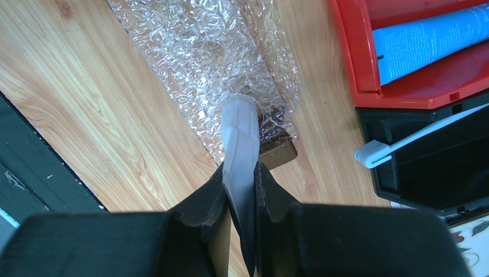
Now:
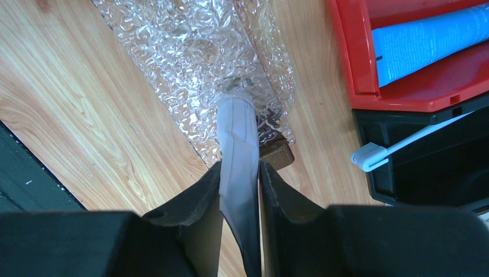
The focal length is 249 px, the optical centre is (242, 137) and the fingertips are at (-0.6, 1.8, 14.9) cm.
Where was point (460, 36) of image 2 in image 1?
[461, 35]
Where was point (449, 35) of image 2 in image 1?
[450, 34]
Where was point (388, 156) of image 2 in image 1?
[391, 153]
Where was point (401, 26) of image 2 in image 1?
[402, 26]
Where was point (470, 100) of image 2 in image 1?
[470, 97]
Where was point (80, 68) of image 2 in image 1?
[98, 69]
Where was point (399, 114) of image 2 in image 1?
[400, 111]
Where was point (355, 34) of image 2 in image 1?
[356, 35]
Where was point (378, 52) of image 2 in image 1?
[379, 52]
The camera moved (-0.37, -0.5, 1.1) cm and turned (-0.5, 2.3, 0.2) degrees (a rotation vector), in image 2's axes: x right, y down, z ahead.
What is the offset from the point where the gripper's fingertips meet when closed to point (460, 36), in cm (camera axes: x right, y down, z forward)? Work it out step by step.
Match in image 1: (461, 35)
Lens distortion: small
With the camera's turn undone = (461, 35) rotated by (0.5, -2.3, -0.2) degrees = (444, 35)
Disparity in x = 444 - 460 = -16 px
Pixels from centre = 444 - 242 = 202 px
Depth = (focal length * move right - pixels from centre * move ahead) / disparity = (249 * (-0.37) - 202 * 1.1) / (-16) = (-92.13 - 222.2) / (-16) = -314.33 / (-16) = 19.6 cm
Right of the camera ~ 17.5 cm
Down from the camera ~ -8.0 cm
Offset = (right, down, depth) - fingertips = (17.5, -8.0, 19.6) - (-0.6, 1.8, 14.9) = (18.1, -9.8, 4.7) cm
Between the fingers? no
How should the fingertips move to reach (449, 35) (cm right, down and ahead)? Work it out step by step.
Match in image 1: (450, 34)
Lens distortion: small
With the camera's turn undone = (450, 34) rotated by (0.5, -2.3, -0.2) degrees = (434, 34)
Disparity in x = 434 - 449 = -15 px
Pixels from centre = 434 - 242 = 192 px
Depth = (focal length * move right - pixels from centre * move ahead) / disparity = (249 * (-0.37) - 192 * 1.1) / (-15) = (-92.13 - 211.2) / (-15) = -303.33 / (-15) = 20.2 cm
Right of the camera ~ 17.1 cm
Down from the camera ~ -8.4 cm
Offset = (right, down, depth) - fingertips = (17.1, -8.4, 20.2) - (-0.6, 1.8, 14.9) = (17.7, -10.2, 5.3) cm
Between the fingers? no
